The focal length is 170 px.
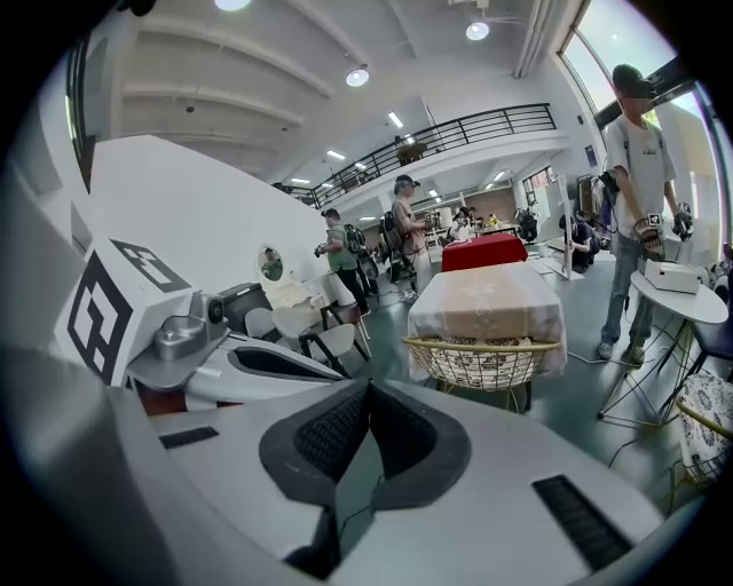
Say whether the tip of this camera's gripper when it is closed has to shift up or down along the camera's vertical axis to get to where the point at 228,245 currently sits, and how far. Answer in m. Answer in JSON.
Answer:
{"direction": "up", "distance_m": 0.695}

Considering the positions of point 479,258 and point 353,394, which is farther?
point 479,258

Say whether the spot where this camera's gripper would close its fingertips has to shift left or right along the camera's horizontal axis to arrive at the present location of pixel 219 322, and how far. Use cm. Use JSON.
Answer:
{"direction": "left", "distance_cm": 10.9}

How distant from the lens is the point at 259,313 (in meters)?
1.568

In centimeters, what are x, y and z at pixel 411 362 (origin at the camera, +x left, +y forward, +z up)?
(-21.9, 84.1, -35.5)

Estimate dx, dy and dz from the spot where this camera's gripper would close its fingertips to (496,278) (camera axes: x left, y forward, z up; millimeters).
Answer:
(-689, 695, 133)

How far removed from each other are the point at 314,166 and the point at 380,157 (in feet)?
6.849

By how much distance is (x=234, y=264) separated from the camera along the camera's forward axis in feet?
6.374

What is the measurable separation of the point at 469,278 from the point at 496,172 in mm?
5351

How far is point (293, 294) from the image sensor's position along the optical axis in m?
2.678

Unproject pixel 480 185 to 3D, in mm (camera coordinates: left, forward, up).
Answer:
(-3657, 4555, 3545)

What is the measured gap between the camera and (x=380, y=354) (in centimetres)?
166.6

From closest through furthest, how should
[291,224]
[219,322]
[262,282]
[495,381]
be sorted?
[219,322]
[495,381]
[262,282]
[291,224]

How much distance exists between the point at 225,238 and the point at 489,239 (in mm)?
3103

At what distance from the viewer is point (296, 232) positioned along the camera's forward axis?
3136 millimetres

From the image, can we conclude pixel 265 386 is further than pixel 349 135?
No

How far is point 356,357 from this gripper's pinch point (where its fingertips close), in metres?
1.725

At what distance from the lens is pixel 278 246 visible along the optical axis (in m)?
2.713

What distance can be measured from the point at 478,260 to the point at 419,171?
12.270 feet

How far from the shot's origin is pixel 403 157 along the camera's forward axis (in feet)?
13.086

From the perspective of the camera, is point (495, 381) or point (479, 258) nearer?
point (495, 381)

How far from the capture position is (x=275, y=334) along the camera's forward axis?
1634mm

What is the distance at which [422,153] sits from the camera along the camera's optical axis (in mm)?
3791

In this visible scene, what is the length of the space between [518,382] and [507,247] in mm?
1217

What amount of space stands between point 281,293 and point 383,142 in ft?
16.857

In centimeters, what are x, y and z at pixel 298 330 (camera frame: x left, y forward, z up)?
(49.8, 114.8, -25.8)

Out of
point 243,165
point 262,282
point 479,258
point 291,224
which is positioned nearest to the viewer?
point 479,258
